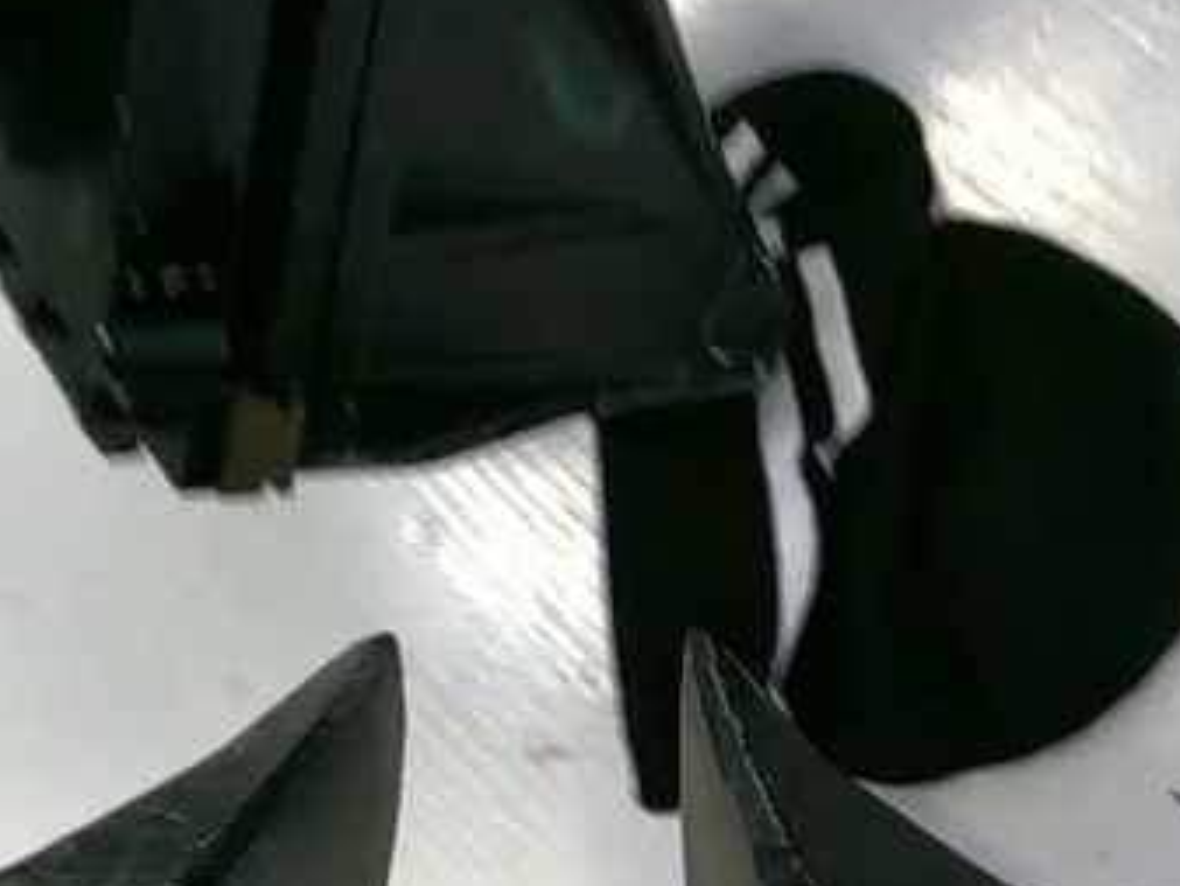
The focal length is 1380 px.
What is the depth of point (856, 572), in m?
0.19
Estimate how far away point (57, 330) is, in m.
0.12
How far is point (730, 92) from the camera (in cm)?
20.9
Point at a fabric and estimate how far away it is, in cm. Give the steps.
Location: (957, 523)
Edges: (881, 88), (948, 771)
Apparent span = √((948 - 881)² + (771 - 88)²) = 686 px
Actual span ≈ 9.7 cm
Depth = focal length · actual span / apparent span = 1380 · 9.7 / 686 = 19.5 cm
